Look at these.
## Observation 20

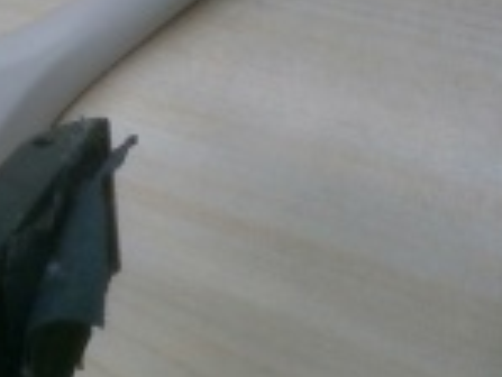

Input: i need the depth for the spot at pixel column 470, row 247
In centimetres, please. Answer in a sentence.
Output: Judging by eye, the spot at pixel column 470, row 247 is 12.7 cm from the camera.
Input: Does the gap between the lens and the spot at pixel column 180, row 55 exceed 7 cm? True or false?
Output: True
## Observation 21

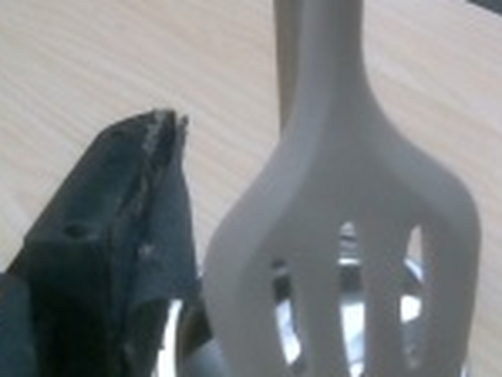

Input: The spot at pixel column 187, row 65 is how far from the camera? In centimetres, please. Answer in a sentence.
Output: The spot at pixel column 187, row 65 is at a depth of 52.1 cm.
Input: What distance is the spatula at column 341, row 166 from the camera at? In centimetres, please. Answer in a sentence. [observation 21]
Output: The camera's distance to the spatula at column 341, row 166 comes out to 17.0 cm.
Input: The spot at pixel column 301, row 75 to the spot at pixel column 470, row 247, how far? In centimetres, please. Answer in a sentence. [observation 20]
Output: The spot at pixel column 301, row 75 and the spot at pixel column 470, row 247 sit about 4.5 cm from each other.
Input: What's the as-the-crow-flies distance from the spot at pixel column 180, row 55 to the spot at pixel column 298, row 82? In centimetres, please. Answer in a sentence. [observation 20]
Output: The vector from the spot at pixel column 180, row 55 to the spot at pixel column 298, row 82 has a length of 2.5 cm.
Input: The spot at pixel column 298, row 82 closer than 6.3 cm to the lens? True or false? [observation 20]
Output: False
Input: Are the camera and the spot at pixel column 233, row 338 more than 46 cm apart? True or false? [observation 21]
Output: False
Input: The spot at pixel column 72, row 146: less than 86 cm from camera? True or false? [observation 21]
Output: True
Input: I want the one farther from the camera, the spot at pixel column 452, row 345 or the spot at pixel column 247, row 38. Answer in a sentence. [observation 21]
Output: Of the pair the spot at pixel column 452, row 345 and the spot at pixel column 247, row 38, the one farther out is the spot at pixel column 247, row 38.
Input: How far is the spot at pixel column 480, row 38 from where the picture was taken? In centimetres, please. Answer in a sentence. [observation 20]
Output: The picture puts the spot at pixel column 480, row 38 at a depth of 13.4 cm.
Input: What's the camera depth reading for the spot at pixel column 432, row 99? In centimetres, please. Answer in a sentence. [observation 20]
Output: The camera sees the spot at pixel column 432, row 99 at a depth of 13.4 cm.
